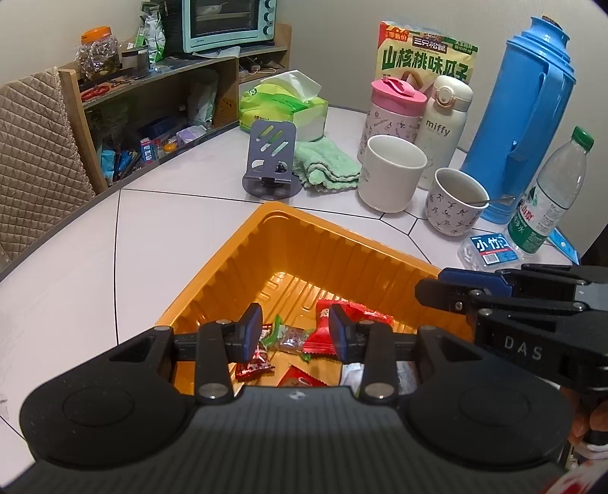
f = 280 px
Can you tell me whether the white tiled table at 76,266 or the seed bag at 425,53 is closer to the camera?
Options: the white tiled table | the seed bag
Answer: the white tiled table
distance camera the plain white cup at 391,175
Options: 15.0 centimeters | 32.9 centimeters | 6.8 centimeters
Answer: 32.9 centimeters
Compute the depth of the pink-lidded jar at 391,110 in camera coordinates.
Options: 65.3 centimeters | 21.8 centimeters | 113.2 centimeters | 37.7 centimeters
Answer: 37.7 centimeters
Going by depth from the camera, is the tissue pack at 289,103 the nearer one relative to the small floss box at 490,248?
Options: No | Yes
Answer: No
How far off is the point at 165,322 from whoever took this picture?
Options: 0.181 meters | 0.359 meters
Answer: 0.181 meters
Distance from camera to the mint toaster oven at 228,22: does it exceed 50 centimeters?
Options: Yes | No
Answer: Yes
